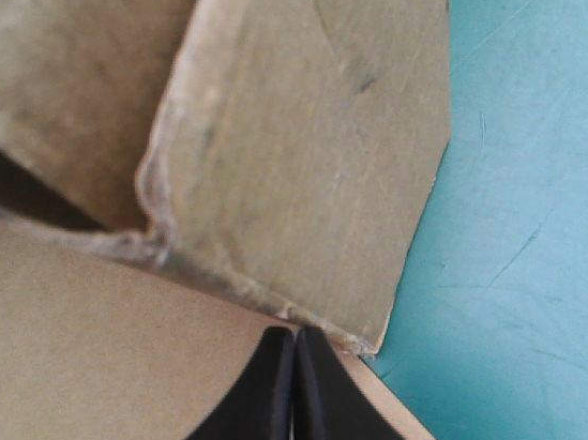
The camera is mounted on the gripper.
Input: From the fingertips, how far forward (along the gripper axis) is the teal-green cover @ (546,155) (millimeters)? Reply in plain English.
Output: The teal-green cover @ (546,155): 112 mm.
Input: left or right of the jaws: the teal-green cover @ (546,155)
Reply in plain English.
Output: Hmm, right.
Input: gripper cam: up or down to line up with the teal-green cover @ (546,155)? Reply in plain English.
Output: Nudge it up.
